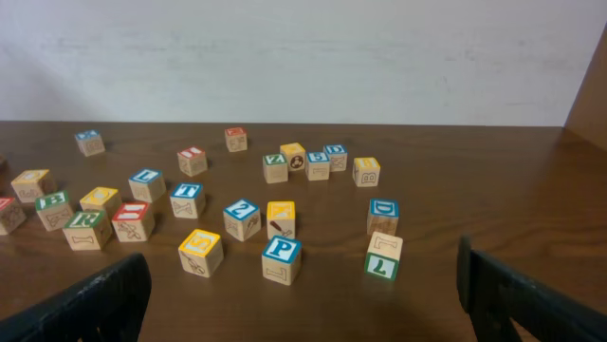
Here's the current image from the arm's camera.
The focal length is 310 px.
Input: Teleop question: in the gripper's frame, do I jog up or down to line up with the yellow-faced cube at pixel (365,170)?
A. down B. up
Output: A. down
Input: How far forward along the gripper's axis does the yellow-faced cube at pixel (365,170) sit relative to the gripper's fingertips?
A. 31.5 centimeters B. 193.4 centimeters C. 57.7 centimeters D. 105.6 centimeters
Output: A. 31.5 centimeters
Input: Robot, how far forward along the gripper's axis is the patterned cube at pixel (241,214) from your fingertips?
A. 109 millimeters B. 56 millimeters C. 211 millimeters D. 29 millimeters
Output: C. 211 millimeters
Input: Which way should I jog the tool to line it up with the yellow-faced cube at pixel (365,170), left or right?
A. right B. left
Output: A. right
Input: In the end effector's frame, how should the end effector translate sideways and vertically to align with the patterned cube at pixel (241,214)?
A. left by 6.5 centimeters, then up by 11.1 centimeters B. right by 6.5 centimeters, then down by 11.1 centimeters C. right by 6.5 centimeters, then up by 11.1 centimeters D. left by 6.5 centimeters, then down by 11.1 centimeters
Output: D. left by 6.5 centimeters, then down by 11.1 centimeters
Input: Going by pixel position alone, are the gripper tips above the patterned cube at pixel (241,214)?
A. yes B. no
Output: B. no
